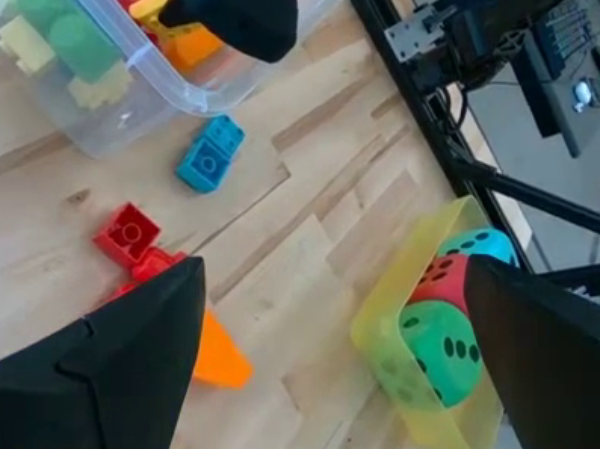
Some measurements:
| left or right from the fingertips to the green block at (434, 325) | right |
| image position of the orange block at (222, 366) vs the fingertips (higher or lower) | lower |
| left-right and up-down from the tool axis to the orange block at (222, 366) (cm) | left 6, down 18 |
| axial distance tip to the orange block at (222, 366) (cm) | 19 |
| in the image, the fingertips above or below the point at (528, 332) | above |
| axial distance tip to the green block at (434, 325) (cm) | 30 |
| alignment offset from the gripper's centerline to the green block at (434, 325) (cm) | right 12, down 23 |
